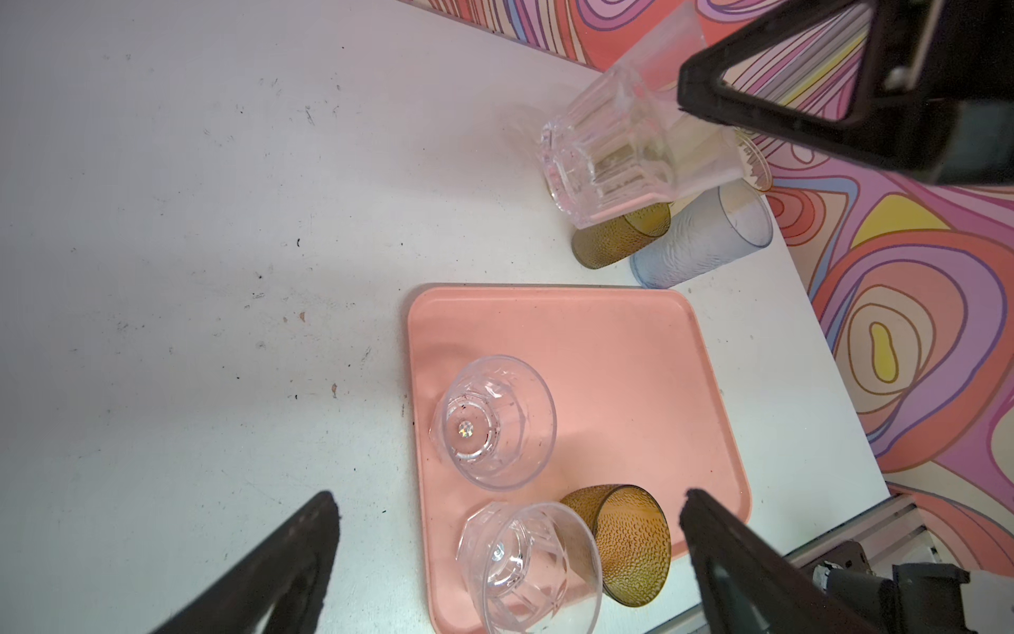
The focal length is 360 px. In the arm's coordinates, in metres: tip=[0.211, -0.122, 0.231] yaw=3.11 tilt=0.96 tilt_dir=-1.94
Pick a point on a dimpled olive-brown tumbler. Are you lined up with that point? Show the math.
Dimpled olive-brown tumbler: at (621, 513)
Going straight down, the gripper lands at: (388, 490)
Error right in the image: about 0.158 m
Error up in the image: about -0.014 m
Image right, in the arm's axes = (cos(yaw), sin(yaw)) = (cos(3.11), sin(3.11)) = (-1.000, 0.032)
Image up, in the arm's axes = (-sin(yaw), cos(yaw)) = (-0.032, -1.000)
Move = error right * image right + error up * image up = 0.158 * (-1.000, 0.032) + (-0.014) * (-0.032, -1.000) = (-0.158, 0.019) m
Goal = tip + move = (0.211, -0.122) + (-0.158, 0.019) = (0.053, -0.103) m
Distance to move = sqrt((-0.158)^2 + 0.019^2) = 0.159 m
Lined up (within 0.02 m)? 0.159 >= 0.02, so no
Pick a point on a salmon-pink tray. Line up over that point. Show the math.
Salmon-pink tray: at (614, 344)
Going straight down, the gripper lands at: (388, 490)
Error right in the image: about 0.235 m
Error up in the image: about 0.141 m
Image right, in the arm's axes = (cos(yaw), sin(yaw)) = (cos(3.11), sin(3.11)) = (-1.000, 0.032)
Image up, in the arm's axes = (-sin(yaw), cos(yaw)) = (-0.032, -1.000)
Move = error right * image right + error up * image up = 0.235 * (-1.000, 0.032) + 0.141 * (-0.032, -1.000) = (-0.240, -0.133) m
Goal = tip + move = (0.211, -0.122) + (-0.240, -0.133) = (-0.029, -0.255) m
Distance to move = sqrt((-0.240)^2 + (-0.133)^2) = 0.274 m
Lined up before the move (within 0.02 m)? 0.274 >= 0.02, so no
